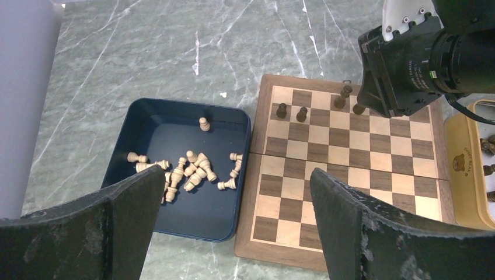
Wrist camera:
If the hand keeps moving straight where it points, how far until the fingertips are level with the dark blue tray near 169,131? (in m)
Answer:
0.196 m forward.
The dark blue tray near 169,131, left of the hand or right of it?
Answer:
Hmm, left.
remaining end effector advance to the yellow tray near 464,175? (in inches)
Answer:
Roughly 4.3 in ahead of the tips.
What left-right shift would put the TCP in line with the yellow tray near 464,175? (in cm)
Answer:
Probably 31.3 cm to the right.
